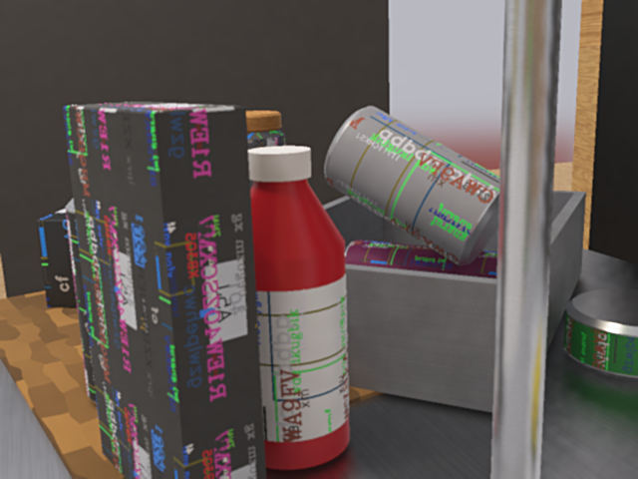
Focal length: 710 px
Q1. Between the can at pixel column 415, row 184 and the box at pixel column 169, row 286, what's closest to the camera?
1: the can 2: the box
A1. 2

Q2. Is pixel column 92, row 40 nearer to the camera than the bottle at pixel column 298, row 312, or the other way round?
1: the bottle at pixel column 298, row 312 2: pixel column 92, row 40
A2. 1

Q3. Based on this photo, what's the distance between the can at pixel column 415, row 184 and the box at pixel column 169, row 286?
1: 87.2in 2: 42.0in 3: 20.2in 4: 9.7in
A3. 4

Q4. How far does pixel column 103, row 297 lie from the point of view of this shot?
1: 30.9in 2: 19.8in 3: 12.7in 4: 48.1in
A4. 3

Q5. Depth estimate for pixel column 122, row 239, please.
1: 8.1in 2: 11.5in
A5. 2

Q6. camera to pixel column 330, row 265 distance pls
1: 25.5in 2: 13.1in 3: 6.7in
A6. 2

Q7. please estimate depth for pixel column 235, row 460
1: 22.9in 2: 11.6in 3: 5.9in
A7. 2

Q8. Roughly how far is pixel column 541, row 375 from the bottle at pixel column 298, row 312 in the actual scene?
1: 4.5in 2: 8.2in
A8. 1

